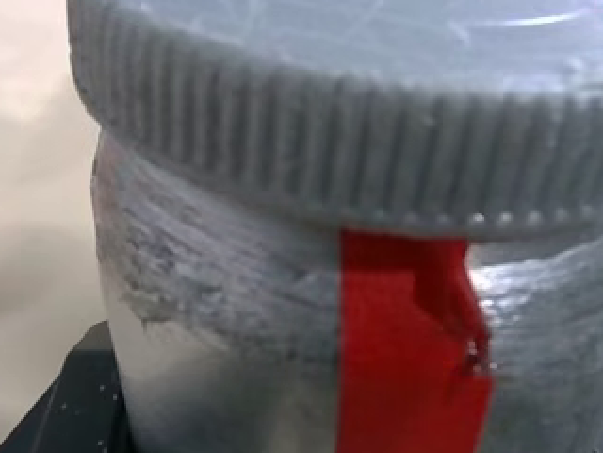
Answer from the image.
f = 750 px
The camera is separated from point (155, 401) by 6 centimeters.
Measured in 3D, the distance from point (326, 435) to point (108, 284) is 2 centimeters.
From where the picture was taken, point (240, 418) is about 6 centimeters away.
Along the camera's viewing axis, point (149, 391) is 6 centimeters out.
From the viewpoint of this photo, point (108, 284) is 6 centimeters away.
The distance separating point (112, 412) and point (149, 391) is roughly 1 centimeter.
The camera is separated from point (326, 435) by 5 centimeters.
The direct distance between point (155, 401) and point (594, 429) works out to 4 centimeters.
